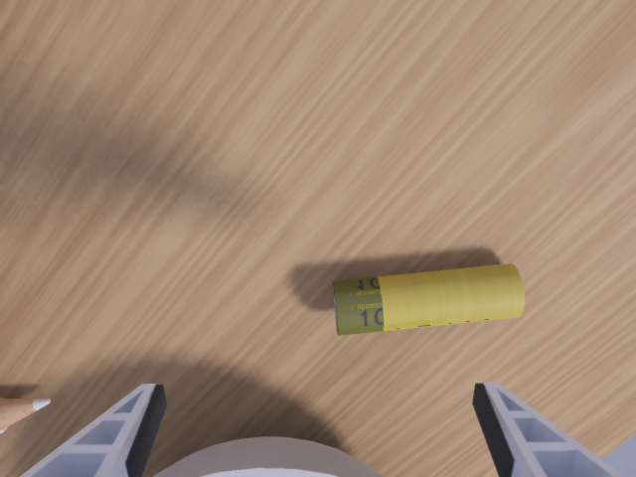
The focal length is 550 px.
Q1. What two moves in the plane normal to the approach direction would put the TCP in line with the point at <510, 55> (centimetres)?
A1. right: 6.4 and up: 7.8

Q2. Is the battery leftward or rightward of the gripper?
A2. right

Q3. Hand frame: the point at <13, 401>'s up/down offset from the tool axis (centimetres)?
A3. down: 5.7

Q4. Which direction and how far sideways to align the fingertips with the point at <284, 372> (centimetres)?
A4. left: 1.5

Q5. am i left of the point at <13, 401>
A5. no

